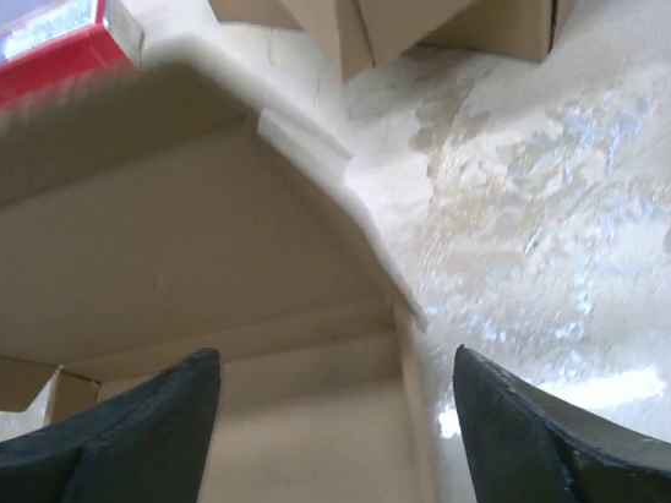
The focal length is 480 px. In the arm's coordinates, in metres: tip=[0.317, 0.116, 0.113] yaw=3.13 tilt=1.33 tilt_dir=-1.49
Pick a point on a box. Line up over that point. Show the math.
Box: at (151, 219)
Where the gripper would land: (405, 417)
Offset right in the picture ≈ -0.046 m
Offset up in the picture ≈ 0.039 m
Picture right, in the arm's axes = (cos(yaw), sin(yaw)) = (cos(3.13), sin(3.13)) = (-1.000, 0.012)
Picture up, in the arm's axes = (-sin(yaw), cos(yaw)) = (-0.012, -1.000)
Move = offset right · picture right + offset up · picture up = -0.046 · (-1.000, 0.012) + 0.039 · (-0.012, -1.000) = (0.046, -0.040) m
Goal = tip + move = (0.317, 0.116) + (0.046, -0.040) = (0.363, 0.076) m
Length of the move = √(0.046² + (-0.040)²) = 0.061 m
Lined up before the move (within 0.02 m)? 0.061 ≥ 0.02, so no
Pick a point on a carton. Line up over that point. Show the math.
Carton: at (360, 33)
Where the gripper would land: (405, 417)
Offset right in the picture ≈ 0.011 m, ignoring height (the point only appears left of the landing spot because of the viewpoint)
Offset up in the picture ≈ 0.148 m
Picture right, in the arm's axes = (cos(yaw), sin(yaw)) = (cos(3.13), sin(3.13)) = (-1.000, 0.012)
Picture up, in the arm's axes = (-sin(yaw), cos(yaw)) = (-0.012, -1.000)
Move = offset right · picture right + offset up · picture up = 0.011 · (-1.000, 0.012) + 0.148 · (-0.012, -1.000) = (-0.013, -0.148) m
Goal = tip + move = (0.317, 0.116) + (-0.013, -0.148) = (0.304, -0.032) m
Length of the move = √((-0.013)² + (-0.148)²) = 0.149 m
Lined up before the move (within 0.02 m)? 0.149 ≥ 0.02, so no
